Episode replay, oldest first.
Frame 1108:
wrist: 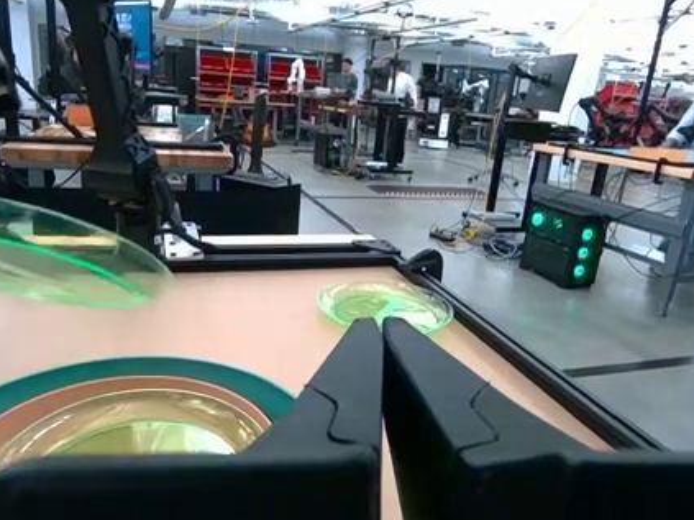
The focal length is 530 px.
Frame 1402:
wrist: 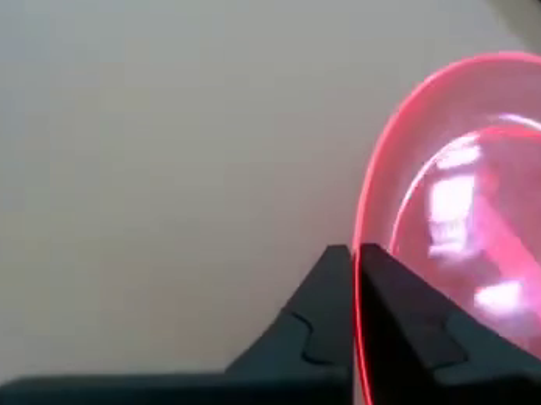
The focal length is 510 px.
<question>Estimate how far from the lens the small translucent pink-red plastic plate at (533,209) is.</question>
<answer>0.6ft</answer>
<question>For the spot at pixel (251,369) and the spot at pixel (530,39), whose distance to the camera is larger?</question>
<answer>the spot at pixel (530,39)</answer>
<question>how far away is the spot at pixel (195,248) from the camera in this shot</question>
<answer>0.5ft</answer>
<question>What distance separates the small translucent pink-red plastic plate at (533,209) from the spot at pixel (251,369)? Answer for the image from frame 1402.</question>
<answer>0.5ft</answer>
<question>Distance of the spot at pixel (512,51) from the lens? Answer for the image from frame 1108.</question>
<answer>18.2ft</answer>
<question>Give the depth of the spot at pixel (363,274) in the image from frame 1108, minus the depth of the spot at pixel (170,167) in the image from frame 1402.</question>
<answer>2.1ft</answer>
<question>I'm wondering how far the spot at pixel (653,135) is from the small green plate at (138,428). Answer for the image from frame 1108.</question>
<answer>13.6ft</answer>
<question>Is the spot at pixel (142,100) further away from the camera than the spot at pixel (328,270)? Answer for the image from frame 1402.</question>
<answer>yes</answer>
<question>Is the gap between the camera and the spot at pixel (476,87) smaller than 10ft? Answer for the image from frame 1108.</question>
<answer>no</answer>
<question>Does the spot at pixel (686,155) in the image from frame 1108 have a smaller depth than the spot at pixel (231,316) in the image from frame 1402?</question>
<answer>no</answer>
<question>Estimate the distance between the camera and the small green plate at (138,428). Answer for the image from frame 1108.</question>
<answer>1.1ft</answer>
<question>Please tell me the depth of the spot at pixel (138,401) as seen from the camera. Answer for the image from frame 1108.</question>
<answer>1.2ft</answer>
